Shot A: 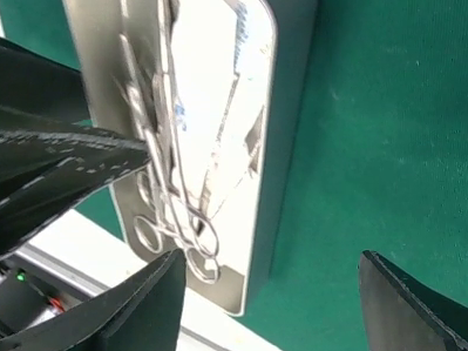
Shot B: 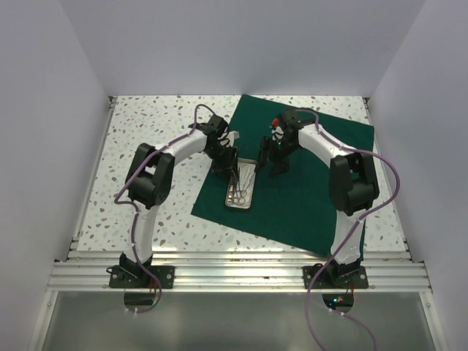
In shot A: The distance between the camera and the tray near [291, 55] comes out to 14.7 centimetres.
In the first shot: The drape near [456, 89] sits 14.0 centimetres from the camera.
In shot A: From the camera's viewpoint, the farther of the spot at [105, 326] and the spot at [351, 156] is the spot at [351, 156].
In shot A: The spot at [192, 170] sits 23.3 centimetres from the camera.
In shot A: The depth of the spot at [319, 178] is 20.1 centimetres.
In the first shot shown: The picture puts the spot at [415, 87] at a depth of 14.8 centimetres.
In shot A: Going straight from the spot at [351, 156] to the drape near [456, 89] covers 5.1 centimetres.
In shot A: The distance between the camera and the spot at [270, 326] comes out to 32.2 centimetres.
